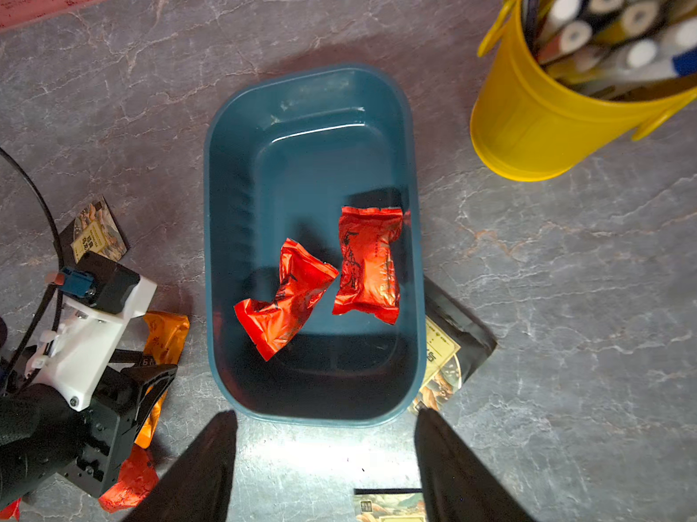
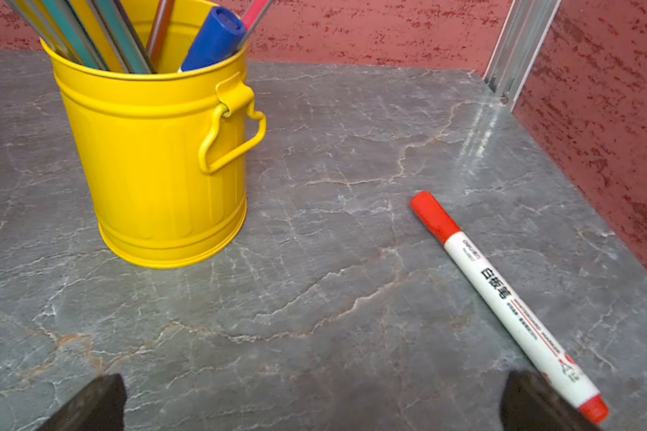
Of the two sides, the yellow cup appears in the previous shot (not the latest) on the right.
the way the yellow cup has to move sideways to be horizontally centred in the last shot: right.
